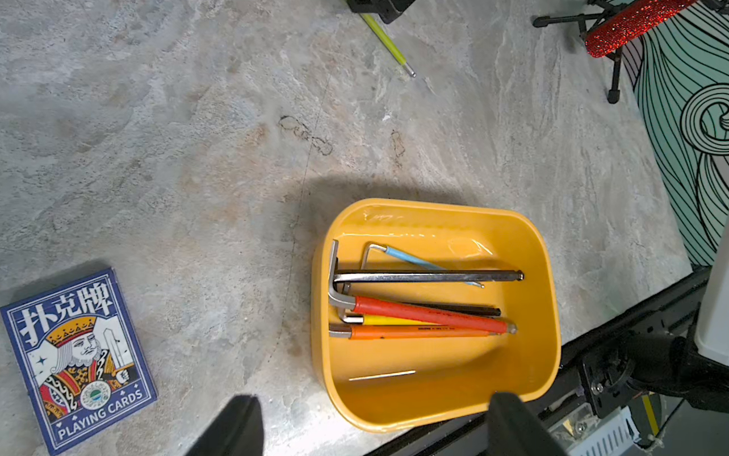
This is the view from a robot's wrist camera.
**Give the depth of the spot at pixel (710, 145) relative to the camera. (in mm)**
Maybe 617 mm.

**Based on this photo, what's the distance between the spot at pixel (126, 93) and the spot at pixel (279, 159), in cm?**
My estimate is 12.9 cm.

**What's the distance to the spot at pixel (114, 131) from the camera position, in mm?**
Around 297 mm.

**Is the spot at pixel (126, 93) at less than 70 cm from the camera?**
yes

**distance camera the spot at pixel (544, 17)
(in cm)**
I'd estimate 55.1 cm.

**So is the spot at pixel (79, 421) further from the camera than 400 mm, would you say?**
no

